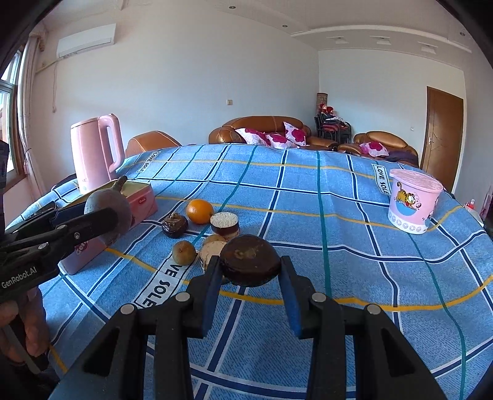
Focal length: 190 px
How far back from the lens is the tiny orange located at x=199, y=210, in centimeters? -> Around 25.3cm
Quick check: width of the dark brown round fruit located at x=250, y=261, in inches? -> Around 1.4in
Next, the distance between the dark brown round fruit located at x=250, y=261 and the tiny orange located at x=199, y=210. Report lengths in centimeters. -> Around 16.2cm
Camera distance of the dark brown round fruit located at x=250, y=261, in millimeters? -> Around 109mm
